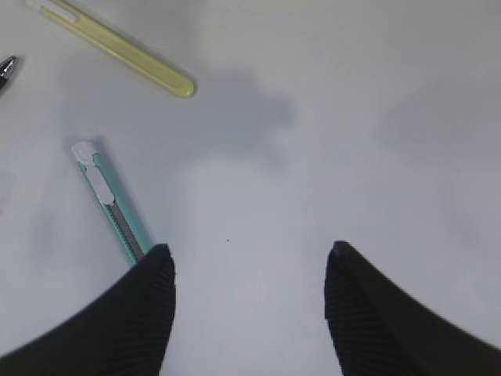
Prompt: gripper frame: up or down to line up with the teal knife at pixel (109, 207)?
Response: down

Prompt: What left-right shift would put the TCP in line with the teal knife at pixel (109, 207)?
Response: left by 9.5 centimetres

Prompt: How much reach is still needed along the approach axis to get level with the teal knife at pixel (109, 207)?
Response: 14.0 centimetres

